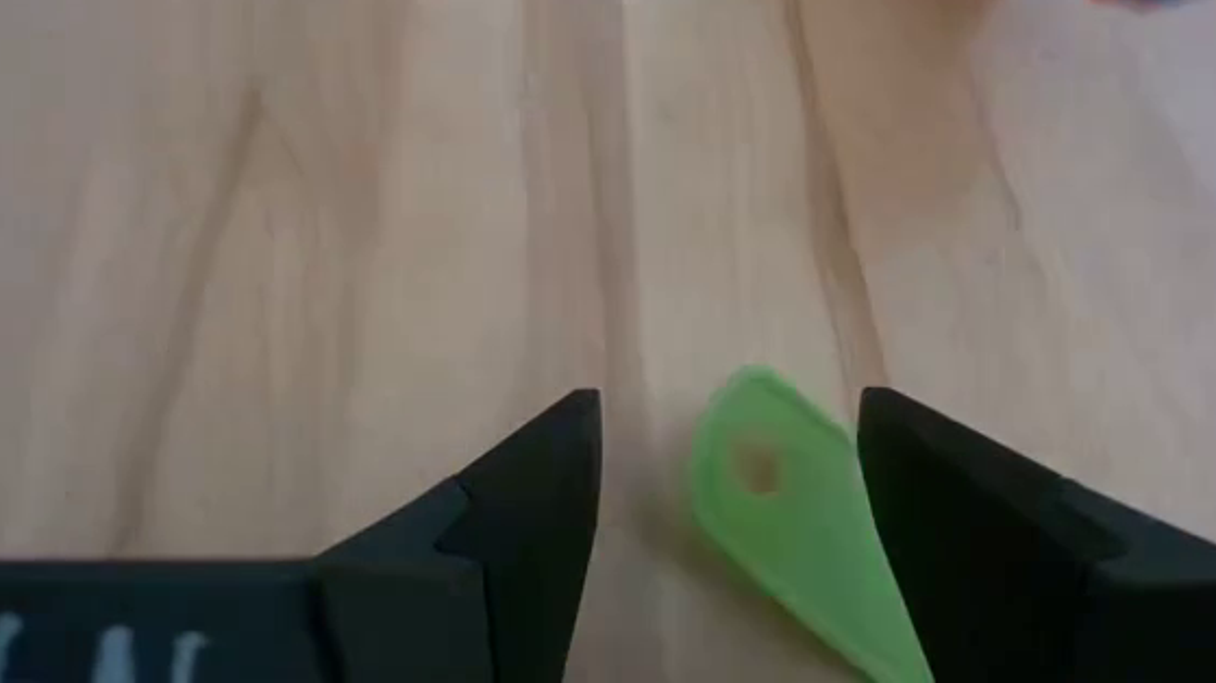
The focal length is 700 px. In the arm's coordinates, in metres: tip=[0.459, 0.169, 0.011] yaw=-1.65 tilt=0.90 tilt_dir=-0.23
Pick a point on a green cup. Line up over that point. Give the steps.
Green cup: pixel (799, 520)
Going straight down, the gripper lands at: (710, 437)
Offset right in the image ≈ 0.015 m
Offset up in the image ≈ -0.012 m
Image right, in the arm's axes = (cos(yaw), sin(yaw)) = (cos(-1.65), sin(-1.65)) = (-0.079, -0.997)
Image up, in the arm's axes = (-sin(yaw), cos(yaw)) = (0.997, -0.079)
Move = offset right × image right + offset up × image up = 0.015 × (-0.079, -0.997) + (-0.012) × (0.997, -0.079) = (-0.013, -0.014) m
New position = tip + move = (0.459, 0.169) + (-0.013, -0.014) = (0.446, 0.155) m
Length of the move = √((-0.013)² + (-0.014)²) = 0.019 m
Lined up to begin with (within 0.02 m)? 0.019 < 0.02, so yes
